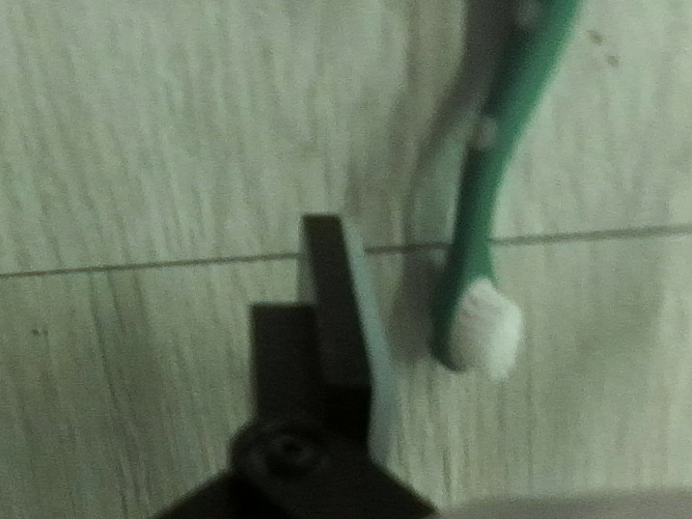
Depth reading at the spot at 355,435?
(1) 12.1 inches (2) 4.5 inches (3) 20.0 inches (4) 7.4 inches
(2) 4.5 inches
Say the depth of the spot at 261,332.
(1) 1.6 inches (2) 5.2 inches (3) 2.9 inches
(2) 5.2 inches
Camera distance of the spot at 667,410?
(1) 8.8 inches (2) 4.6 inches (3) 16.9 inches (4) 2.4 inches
(1) 8.8 inches
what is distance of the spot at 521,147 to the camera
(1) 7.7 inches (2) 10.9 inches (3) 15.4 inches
(1) 7.7 inches
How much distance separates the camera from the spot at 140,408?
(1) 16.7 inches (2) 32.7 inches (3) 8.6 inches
(3) 8.6 inches
